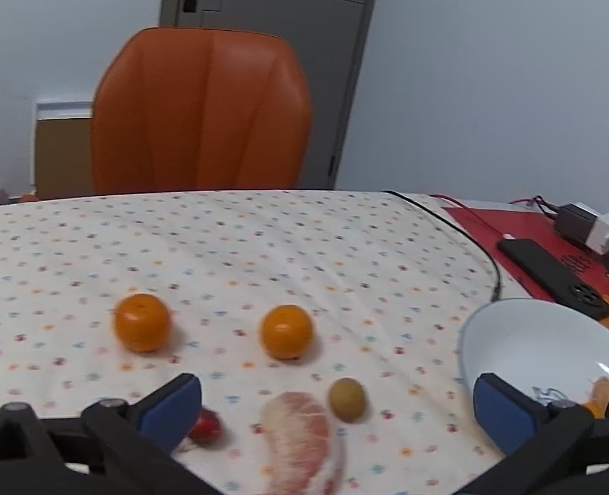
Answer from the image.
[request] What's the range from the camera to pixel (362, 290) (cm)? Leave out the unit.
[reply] 40.7
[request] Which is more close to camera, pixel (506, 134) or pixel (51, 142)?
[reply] pixel (506, 134)
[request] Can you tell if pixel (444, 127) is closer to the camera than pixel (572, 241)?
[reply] no
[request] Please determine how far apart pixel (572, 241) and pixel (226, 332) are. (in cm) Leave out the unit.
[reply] 56.1
